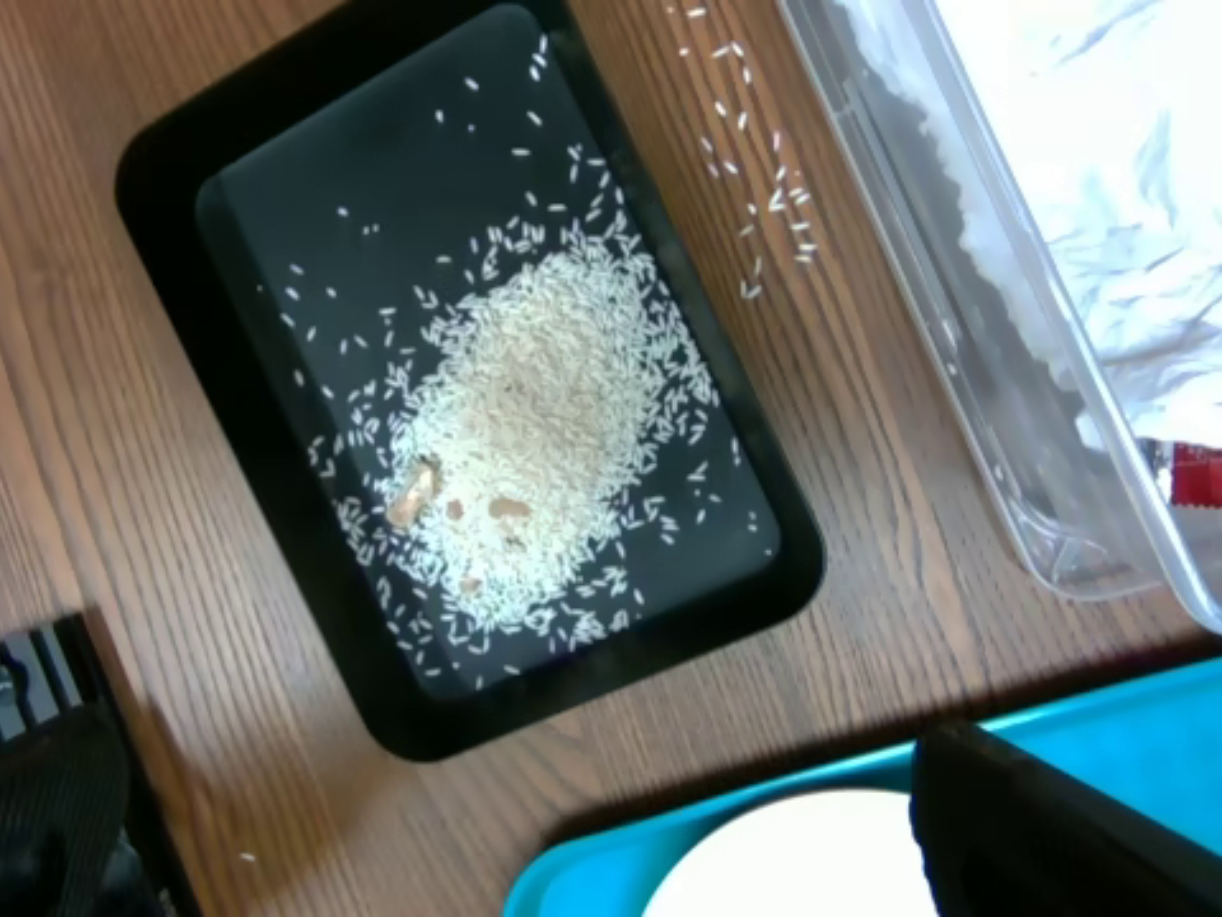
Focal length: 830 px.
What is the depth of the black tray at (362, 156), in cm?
33.9
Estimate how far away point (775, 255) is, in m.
0.320
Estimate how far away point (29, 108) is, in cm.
36.7
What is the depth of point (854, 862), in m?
0.325
